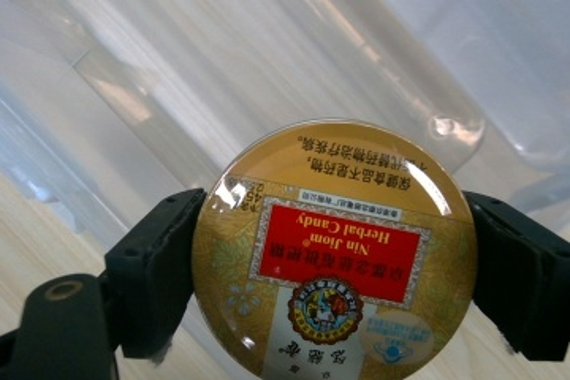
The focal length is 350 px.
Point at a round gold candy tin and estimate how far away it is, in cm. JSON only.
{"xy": [334, 246], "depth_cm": 7.2}
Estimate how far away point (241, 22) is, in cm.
21.4
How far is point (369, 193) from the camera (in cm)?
7.0
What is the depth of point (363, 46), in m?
0.21
